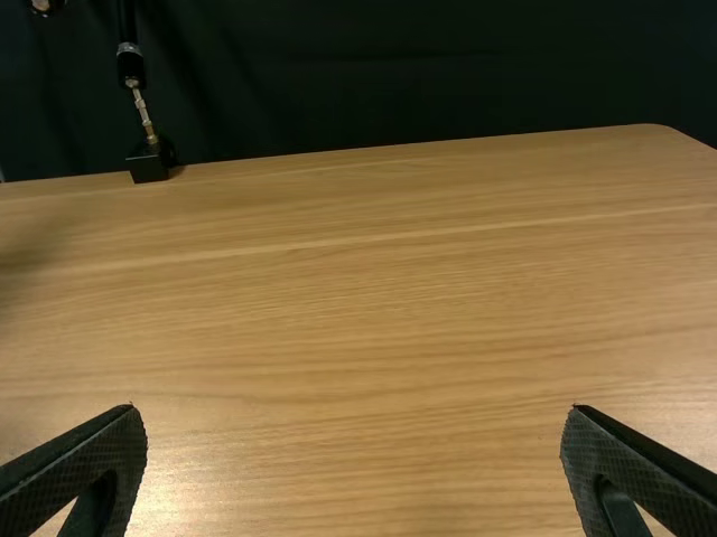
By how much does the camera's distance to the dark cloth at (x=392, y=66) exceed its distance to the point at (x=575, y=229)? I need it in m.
about 0.231 m
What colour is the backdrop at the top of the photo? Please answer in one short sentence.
The backdrop is a very dark, nearly black colour.
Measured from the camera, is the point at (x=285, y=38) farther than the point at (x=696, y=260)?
yes
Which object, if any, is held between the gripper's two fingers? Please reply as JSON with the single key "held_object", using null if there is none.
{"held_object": null}
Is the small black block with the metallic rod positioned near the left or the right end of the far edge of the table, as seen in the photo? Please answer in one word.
Left
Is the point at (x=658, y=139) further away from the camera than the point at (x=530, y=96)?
no
